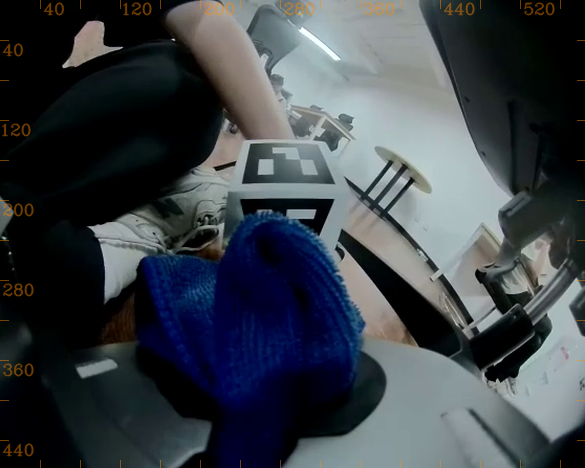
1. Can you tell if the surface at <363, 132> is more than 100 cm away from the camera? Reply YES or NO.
YES
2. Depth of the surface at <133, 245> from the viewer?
around 10.0 cm
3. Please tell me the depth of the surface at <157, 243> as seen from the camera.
around 12.8 cm
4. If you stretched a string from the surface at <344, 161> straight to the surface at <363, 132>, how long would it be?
around 67.1 cm
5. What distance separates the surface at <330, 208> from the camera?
around 9.0 cm
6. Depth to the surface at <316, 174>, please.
around 8.7 cm
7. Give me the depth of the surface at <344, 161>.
around 281.1 cm
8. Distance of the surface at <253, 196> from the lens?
around 7.7 cm
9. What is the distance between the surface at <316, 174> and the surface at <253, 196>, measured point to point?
around 3.7 cm
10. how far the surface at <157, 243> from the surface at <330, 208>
around 16.5 cm
